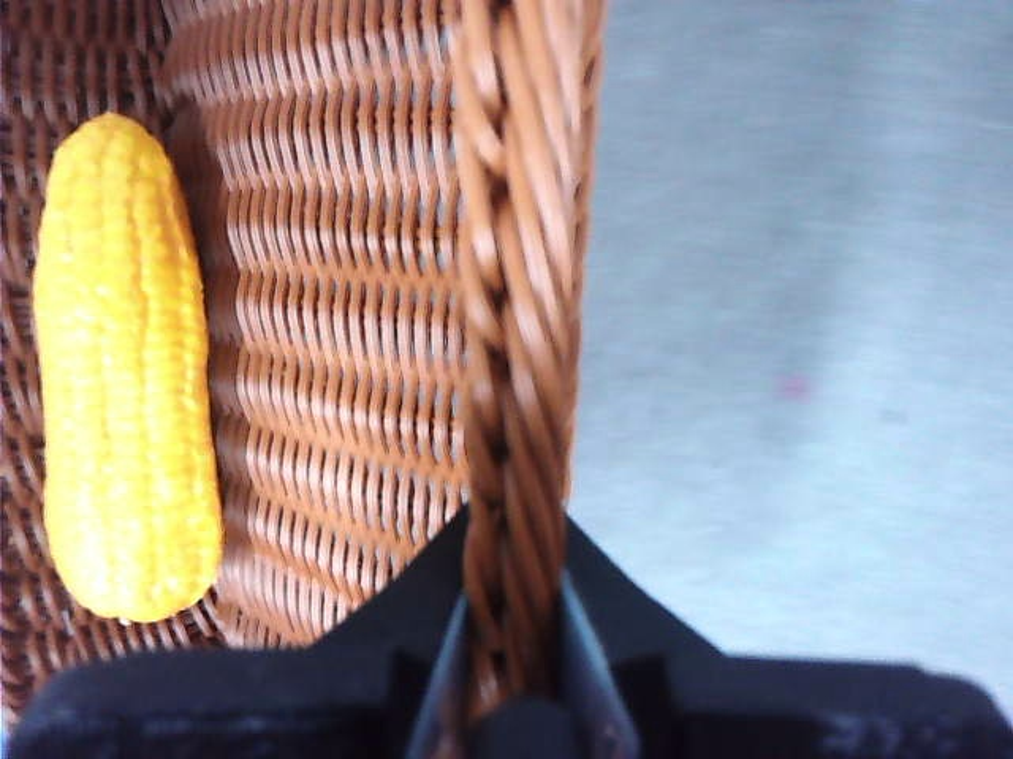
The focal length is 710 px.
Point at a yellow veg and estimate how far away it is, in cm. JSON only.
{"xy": [132, 489], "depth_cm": 19.7}
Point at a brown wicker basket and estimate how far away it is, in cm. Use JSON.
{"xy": [382, 157], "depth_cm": 17.2}
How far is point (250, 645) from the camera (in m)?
0.216
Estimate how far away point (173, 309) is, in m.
0.202
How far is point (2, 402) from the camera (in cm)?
22.2
